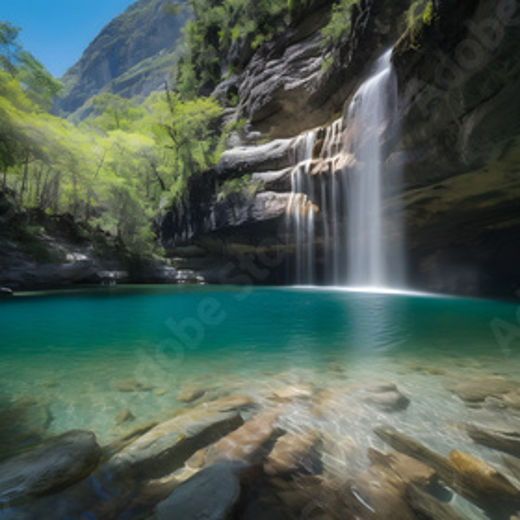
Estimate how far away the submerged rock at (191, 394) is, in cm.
348.8
